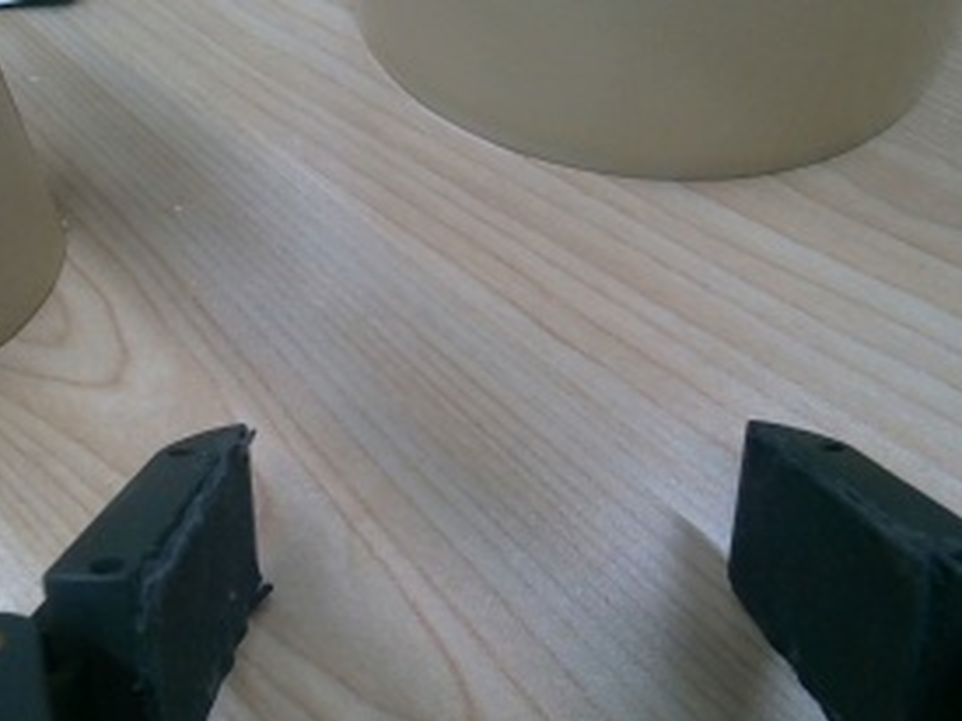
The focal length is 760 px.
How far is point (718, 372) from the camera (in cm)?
12.3
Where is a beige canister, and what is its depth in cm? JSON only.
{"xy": [659, 89], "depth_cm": 12.9}
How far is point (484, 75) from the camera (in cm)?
14.1
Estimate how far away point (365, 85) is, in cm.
16.0
